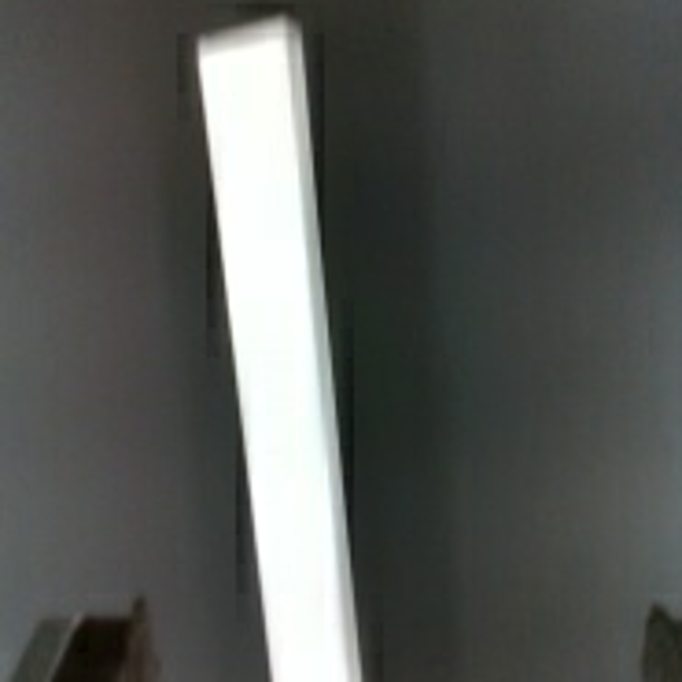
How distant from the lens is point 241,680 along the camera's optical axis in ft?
0.626

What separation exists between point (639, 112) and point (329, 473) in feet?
0.338

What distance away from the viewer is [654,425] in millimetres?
173

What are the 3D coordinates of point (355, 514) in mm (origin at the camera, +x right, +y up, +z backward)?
(5, -31, -181)

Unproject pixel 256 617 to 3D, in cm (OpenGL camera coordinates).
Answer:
(-2.7, -5.0, -18.8)

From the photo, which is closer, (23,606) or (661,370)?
(661,370)

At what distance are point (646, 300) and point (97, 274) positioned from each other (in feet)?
0.531

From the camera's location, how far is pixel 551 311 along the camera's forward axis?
0.557 ft

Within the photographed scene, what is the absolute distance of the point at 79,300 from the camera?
177 mm

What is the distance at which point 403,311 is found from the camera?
17.2 centimetres

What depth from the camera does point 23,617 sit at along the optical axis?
0.629 feet

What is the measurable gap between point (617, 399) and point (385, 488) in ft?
0.234

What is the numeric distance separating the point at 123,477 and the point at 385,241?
0.091 meters

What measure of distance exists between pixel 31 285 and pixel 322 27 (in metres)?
0.097

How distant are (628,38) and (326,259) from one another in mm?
90

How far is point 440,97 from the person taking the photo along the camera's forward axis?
163 mm

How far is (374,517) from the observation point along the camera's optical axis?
0.595ft

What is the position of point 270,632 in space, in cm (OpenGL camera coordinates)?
(-1.9, -4.6, -16.2)

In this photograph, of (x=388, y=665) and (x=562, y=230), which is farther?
(x=388, y=665)

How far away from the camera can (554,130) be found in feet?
0.534
